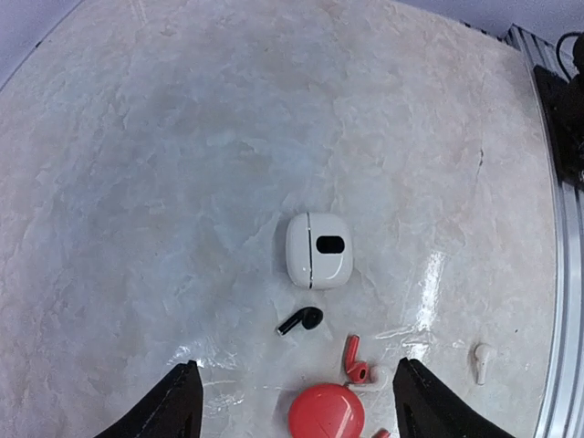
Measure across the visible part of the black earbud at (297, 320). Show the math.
Actual size ≈ 2.9 cm
Endpoints: (280, 325), (323, 314)
Size in pixels = √((323 − 280)² + (325 − 314)²) = 44 px
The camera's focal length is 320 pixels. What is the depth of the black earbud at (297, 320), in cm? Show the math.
Depth = focal length × actual size / size in pixels = 320 × 2.9 / 44 = 21.1 cm
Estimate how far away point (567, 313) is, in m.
0.21
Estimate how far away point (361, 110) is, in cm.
28.4
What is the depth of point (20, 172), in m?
0.25
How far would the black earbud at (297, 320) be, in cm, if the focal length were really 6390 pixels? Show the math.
Depth = focal length × actual size / size in pixels = 6390 × 2.9 / 44 = 421.2 cm
